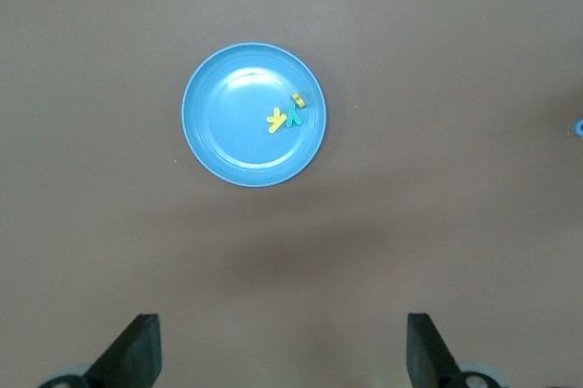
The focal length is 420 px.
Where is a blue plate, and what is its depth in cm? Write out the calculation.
Location: (227, 117)
Opposite edges: (202, 63), (305, 166)
Span in the image = √((305 - 202)² + (166 - 63)²) = 146 px
Actual span ≈ 20.1 cm
Depth = focal length · actual span / span in the image = 420 · 20.1 / 146 = 57.8 cm
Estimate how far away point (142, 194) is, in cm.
61.3
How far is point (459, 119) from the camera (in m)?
0.619
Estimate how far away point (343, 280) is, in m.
0.652
